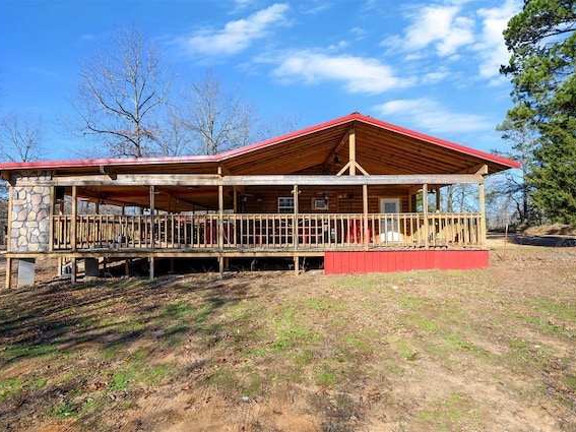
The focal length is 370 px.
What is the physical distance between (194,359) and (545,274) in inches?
366

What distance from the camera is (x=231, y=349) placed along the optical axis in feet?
16.8

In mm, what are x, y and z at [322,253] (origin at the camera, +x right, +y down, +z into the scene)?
(979, 1068, 10621)

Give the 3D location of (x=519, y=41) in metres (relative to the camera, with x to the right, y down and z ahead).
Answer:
(10.40, -7.86, 16.94)

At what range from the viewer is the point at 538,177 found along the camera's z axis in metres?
19.0

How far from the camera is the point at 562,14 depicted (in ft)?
49.9

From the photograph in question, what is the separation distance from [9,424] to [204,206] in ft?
59.2

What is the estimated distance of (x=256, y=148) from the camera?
10244 millimetres

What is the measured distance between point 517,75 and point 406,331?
16646 mm

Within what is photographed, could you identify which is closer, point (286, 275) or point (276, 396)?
point (276, 396)

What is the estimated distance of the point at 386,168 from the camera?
49.6 feet

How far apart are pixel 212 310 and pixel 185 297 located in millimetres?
1492

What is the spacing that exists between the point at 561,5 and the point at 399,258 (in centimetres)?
1344

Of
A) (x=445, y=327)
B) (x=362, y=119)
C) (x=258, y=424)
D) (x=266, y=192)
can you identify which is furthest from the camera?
(x=266, y=192)

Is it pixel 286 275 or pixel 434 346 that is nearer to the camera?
pixel 434 346

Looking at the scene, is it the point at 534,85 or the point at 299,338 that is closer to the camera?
the point at 299,338

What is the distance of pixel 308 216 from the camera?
10903 mm

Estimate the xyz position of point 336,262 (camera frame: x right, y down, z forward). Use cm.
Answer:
(139, 134, 1069)

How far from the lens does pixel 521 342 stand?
5.18 m

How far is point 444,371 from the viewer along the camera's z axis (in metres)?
4.29

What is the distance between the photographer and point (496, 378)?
4.07 meters

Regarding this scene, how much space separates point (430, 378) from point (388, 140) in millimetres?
8671

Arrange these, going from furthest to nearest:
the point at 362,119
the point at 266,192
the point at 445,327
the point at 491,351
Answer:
the point at 266,192, the point at 362,119, the point at 445,327, the point at 491,351
